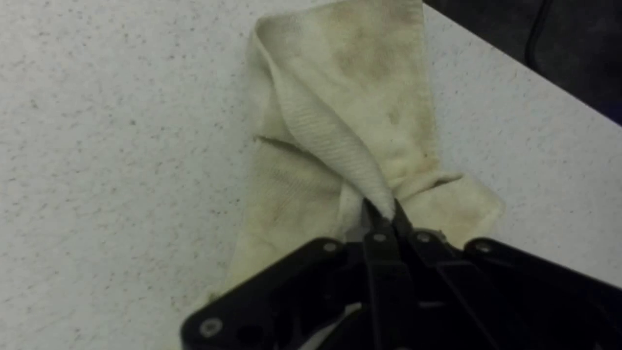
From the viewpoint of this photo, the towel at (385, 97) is twenty-three centimetres away.
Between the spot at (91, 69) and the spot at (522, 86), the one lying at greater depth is the spot at (522, 86).
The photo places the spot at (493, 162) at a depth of twenty-eight centimetres.
